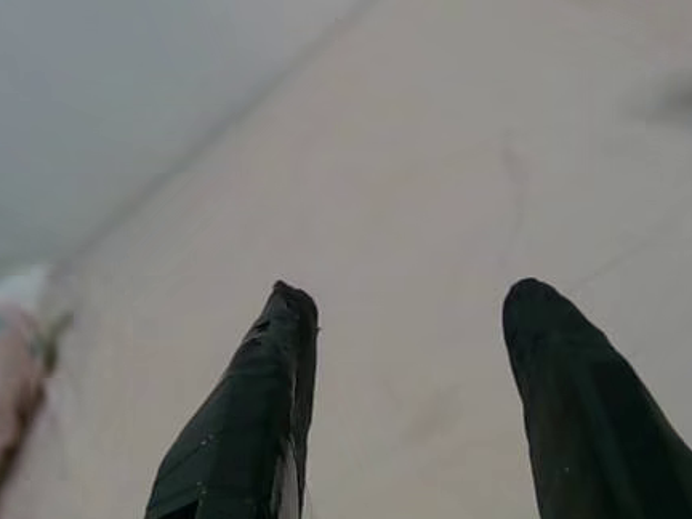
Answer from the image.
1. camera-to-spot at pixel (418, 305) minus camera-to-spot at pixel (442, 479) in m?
0.083
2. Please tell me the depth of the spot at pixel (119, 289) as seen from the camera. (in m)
0.793
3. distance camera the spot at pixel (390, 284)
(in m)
0.389
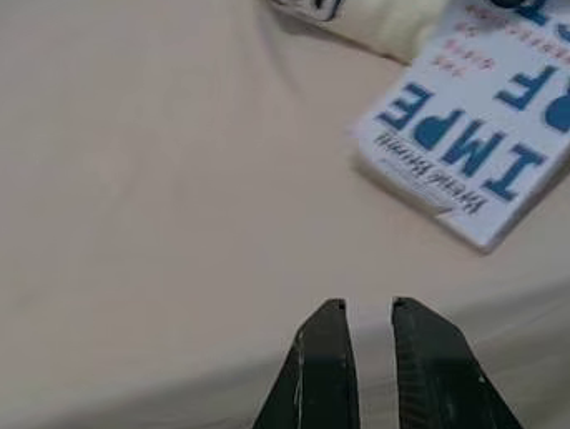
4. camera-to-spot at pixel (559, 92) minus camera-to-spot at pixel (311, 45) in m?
-0.217
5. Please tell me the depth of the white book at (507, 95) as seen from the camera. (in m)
0.487
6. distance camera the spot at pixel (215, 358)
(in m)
0.500
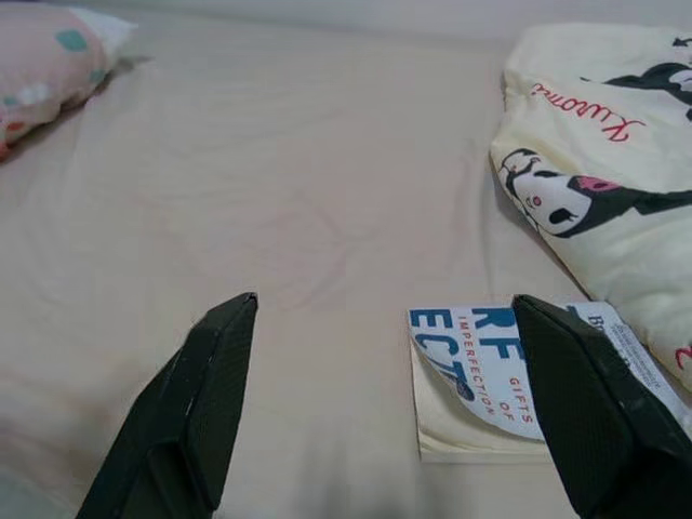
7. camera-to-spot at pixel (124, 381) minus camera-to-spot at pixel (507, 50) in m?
-0.396
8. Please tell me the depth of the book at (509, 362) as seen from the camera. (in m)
0.380
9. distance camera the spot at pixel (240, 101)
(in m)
0.758
